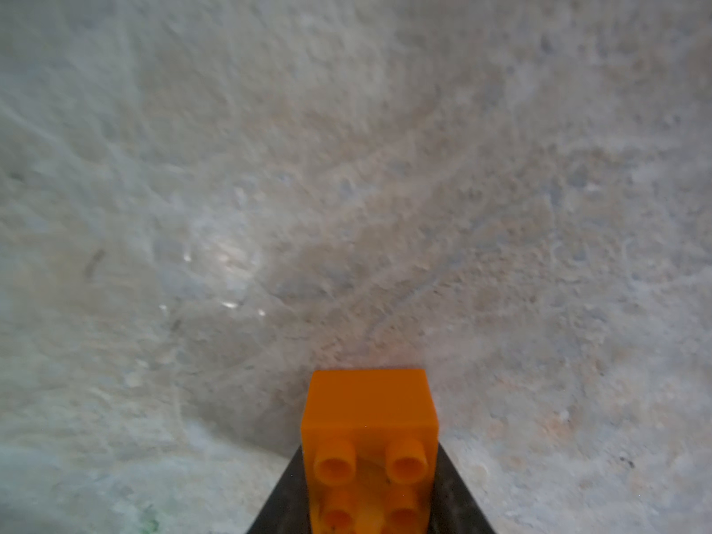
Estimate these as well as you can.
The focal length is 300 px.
Query: Point (262, 332) and point (506, 125): distance? Report lengths in cm. Just the number.
Result: 7.2
Query: how far is point (162, 265) from the glossy orange brick at (369, 407) in real life
Report lengths in cm. Just the number.
Result: 5.7
Query: Next, the distance between point (196, 216) and point (616, 326). Report lengths in cm. Just the number.
Result: 11.3
Query: The glossy orange brick at (369, 407) closer than 3 cm to the lens?
Result: no
Query: Distance of point (162, 265) from the lens? Report lengths in cm. Just the number.
Result: 7.1
Query: Based on this photo, what's the distance between point (685, 97) and point (245, 192)? Report lengths in cm. Just the number.
Result: 9.7
Query: Quick one: depth of point (616, 326)? Report lengths in cm. Just the number.
Result: 8.1
